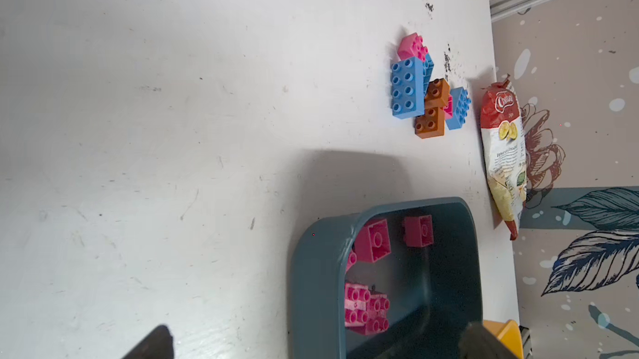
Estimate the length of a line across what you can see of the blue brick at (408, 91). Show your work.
True span ≈ 6.8 cm
Opposite edges: (407, 58), (410, 117)
Span in the image = √((410 - 407)² + (117 - 58)²) = 59 px
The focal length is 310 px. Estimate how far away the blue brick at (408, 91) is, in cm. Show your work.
Distance from the camera = focal length · true span / span in the image = 310 · 6.8 / 59 = 35.7 cm
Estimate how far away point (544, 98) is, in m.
0.703
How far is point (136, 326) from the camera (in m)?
0.170
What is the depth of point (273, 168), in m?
0.244
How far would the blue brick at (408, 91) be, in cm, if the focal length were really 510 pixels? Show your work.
Distance from the camera = focal length · true span / span in the image = 510 · 6.8 / 59 = 58.8 cm
